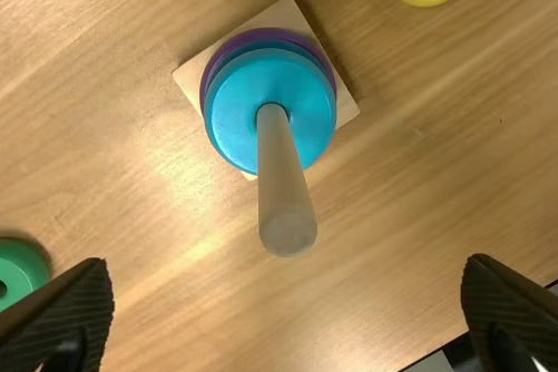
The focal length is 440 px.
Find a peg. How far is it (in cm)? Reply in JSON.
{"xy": [285, 189], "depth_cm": 12.3}
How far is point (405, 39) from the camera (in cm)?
27.7
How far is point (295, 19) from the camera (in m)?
0.251
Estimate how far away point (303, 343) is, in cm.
33.6
